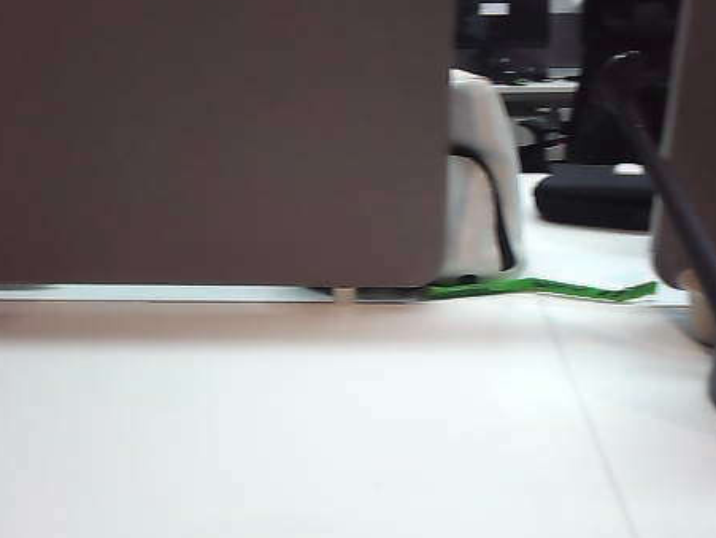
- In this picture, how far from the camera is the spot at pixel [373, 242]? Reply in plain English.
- In camera coordinates, the spot at pixel [373, 242] has a depth of 699 mm.
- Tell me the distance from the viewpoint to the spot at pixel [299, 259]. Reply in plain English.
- The distance from the camera to the spot at pixel [299, 259] is 711 mm.
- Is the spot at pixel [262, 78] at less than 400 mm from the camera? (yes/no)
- no
